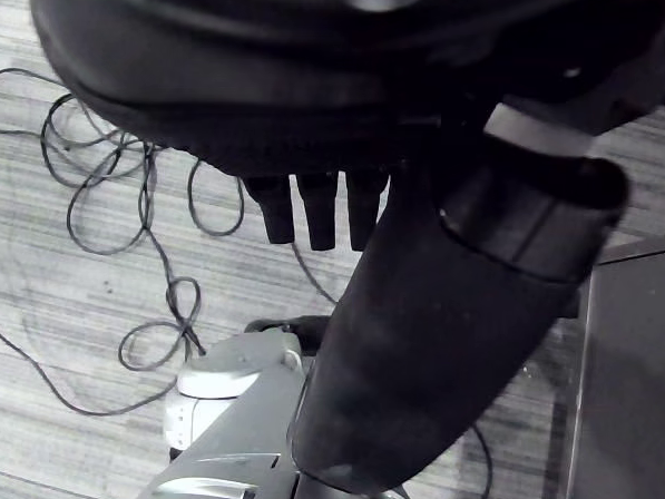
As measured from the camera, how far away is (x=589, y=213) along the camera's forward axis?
0.042 metres

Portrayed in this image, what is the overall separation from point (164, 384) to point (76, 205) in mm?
385

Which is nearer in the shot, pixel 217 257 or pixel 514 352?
pixel 514 352

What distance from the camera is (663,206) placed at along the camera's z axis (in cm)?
65.0

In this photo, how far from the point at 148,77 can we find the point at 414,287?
0.179 ft

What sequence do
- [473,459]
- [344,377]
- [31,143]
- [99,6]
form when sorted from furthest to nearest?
1. [31,143]
2. [473,459]
3. [344,377]
4. [99,6]

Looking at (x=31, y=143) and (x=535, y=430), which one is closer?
(x=535, y=430)

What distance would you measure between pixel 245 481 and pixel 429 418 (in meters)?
0.123

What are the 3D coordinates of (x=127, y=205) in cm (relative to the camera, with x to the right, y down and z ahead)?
(-39.6, -8.5, 67.9)

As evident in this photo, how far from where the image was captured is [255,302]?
2.106 ft

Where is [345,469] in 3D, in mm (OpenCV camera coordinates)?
(4, 67, 102)

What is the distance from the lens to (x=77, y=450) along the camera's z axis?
598mm

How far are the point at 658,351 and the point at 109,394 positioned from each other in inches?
30.31

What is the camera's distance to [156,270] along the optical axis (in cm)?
65.5

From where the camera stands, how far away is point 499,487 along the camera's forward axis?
57.7 cm

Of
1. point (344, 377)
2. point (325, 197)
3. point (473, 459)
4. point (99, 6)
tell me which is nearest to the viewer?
point (99, 6)

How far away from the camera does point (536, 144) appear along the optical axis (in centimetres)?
6.2

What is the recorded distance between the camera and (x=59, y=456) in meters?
0.596

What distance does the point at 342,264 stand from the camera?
65.4 centimetres

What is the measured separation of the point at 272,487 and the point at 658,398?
29.7cm

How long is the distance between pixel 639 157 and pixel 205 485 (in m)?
0.927

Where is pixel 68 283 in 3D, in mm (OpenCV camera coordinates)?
(-488, 64, 651)

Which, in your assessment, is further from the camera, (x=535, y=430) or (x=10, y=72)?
(x=10, y=72)
